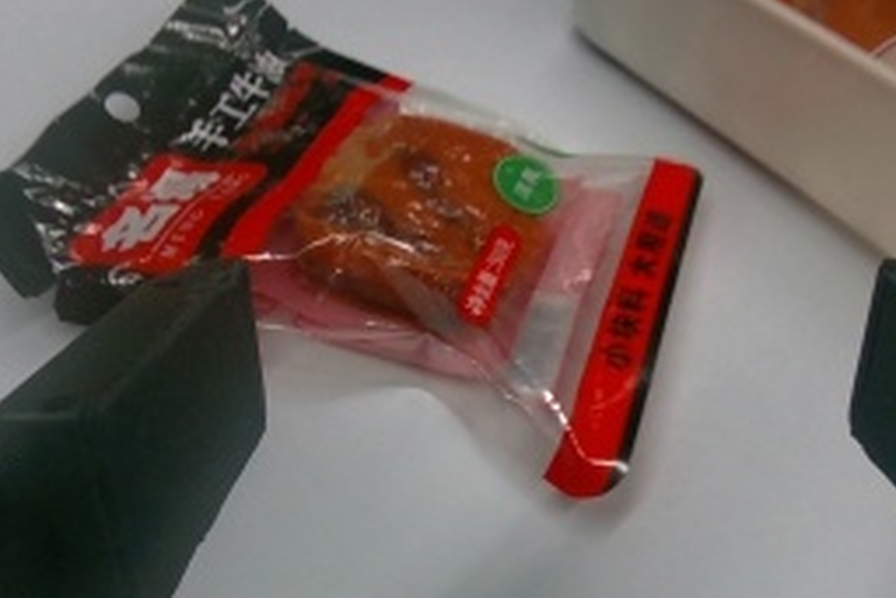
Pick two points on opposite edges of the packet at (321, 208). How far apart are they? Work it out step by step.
Real size ≈ 15.1 cm
Edge pixels: (62, 118), (660, 327)
Size in pixels = √((660 − 62)² + (327 − 118)²) = 633 px
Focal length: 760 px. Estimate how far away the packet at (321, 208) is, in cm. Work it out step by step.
Depth = focal length × real size / size in pixels = 760 × 15.1 / 633 = 18.1 cm
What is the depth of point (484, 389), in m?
0.17
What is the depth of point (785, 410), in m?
0.18
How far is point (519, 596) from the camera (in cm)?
14.7
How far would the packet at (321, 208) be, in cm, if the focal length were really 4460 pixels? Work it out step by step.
Depth = focal length × real size / size in pixels = 4460 × 15.1 / 633 = 106.4 cm
